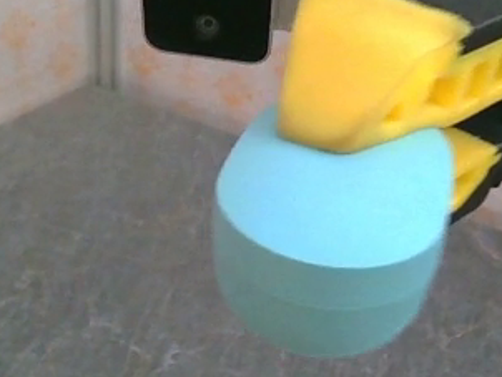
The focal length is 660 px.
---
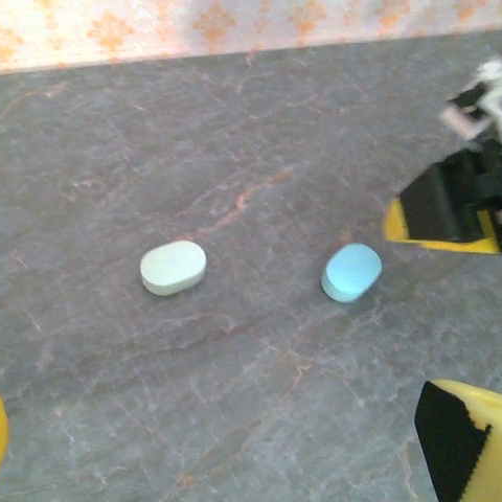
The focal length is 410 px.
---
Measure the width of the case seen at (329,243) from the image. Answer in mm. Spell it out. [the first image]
Thirty-seven millimetres
